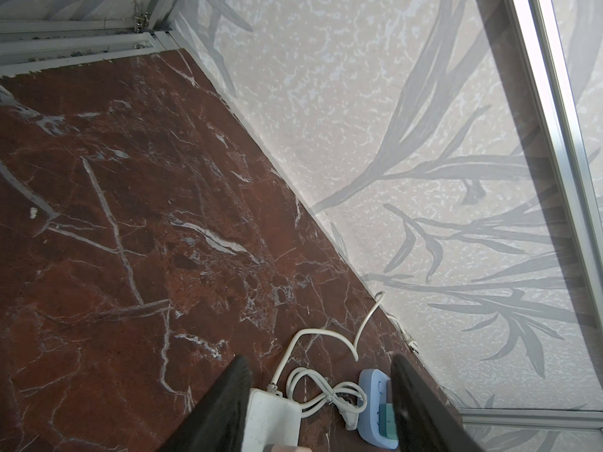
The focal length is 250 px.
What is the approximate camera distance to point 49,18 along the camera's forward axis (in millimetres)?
324

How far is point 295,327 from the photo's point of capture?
0.378 meters

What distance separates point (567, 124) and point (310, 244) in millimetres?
391

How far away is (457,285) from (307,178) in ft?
1.287

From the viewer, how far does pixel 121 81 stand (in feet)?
1.018

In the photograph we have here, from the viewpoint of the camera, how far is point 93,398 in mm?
208

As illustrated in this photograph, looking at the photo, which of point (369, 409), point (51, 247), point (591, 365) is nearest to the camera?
point (51, 247)

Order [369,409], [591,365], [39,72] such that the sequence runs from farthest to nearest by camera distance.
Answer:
[591,365], [369,409], [39,72]

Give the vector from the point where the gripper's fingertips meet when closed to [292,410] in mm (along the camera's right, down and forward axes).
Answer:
(-16, 147, 198)

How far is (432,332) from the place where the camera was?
63.9cm

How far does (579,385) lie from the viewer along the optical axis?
0.573m

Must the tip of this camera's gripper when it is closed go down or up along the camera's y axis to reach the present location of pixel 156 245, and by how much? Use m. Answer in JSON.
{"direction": "up", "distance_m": 0.031}

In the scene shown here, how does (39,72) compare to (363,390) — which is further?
(363,390)

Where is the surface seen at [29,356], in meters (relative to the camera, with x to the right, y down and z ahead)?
(-0.189, 0.085, 0.193)

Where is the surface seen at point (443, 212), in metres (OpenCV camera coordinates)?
(0.265, -0.024, 0.451)

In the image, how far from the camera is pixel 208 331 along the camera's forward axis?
28.6 cm

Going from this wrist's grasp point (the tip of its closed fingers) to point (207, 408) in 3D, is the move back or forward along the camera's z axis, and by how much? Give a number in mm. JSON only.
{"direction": "back", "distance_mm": 24}

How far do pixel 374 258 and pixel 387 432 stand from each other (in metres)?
0.294

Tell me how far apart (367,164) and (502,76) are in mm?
215

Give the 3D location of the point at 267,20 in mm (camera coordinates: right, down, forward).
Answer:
(-48, -283, 377)

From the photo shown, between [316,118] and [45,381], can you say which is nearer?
[45,381]

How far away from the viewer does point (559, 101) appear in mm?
282

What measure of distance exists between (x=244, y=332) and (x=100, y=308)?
145 mm

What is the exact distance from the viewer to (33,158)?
0.231m

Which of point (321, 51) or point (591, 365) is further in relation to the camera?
point (591, 365)

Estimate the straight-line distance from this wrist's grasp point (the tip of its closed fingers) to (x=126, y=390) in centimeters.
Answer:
21.3

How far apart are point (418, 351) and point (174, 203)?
715 mm
